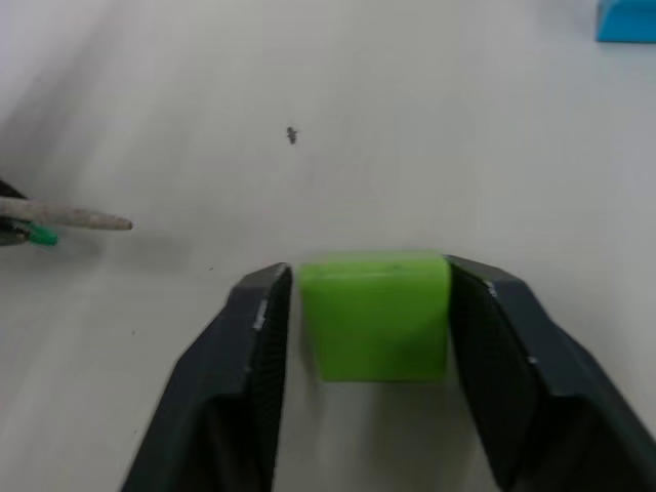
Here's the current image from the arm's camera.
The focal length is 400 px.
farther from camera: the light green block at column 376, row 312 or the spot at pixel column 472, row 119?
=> the spot at pixel column 472, row 119
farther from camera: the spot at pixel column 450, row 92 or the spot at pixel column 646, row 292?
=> the spot at pixel column 450, row 92
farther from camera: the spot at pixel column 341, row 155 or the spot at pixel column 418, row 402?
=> the spot at pixel column 341, row 155
